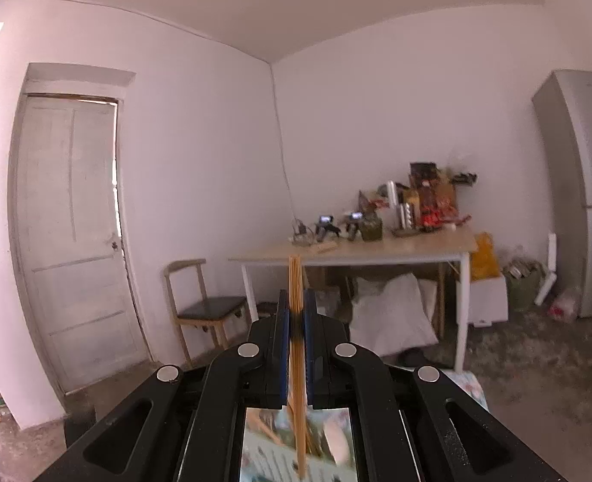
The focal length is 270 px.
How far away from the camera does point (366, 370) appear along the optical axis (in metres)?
0.067

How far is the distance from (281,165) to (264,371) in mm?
2702

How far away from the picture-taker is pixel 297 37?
2155mm

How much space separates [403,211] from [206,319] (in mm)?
1192

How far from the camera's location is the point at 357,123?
7.015ft

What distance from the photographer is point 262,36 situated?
2.098 meters

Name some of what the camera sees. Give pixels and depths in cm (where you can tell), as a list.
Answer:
- holder (294, 468)
- white table (358, 252): 103.1 cm
- wooden chopstick (296, 338)
- chair (203, 308): 146.7 cm
- grey fridge (590, 192)

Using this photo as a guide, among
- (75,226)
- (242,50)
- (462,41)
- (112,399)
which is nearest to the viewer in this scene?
(112,399)

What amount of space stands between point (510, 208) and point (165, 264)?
2540 millimetres

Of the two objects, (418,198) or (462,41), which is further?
(462,41)

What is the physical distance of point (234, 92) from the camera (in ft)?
7.043

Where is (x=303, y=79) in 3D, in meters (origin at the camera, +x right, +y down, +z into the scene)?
(0.076, -1.665, 2.364)

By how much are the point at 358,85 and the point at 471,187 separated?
133.8cm

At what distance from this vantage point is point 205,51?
6.040 feet

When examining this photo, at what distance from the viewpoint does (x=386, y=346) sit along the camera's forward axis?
1417mm

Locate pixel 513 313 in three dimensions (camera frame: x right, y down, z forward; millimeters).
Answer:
(1555, 534, 1362)

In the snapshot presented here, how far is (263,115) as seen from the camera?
2464mm

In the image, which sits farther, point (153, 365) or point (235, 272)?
point (235, 272)
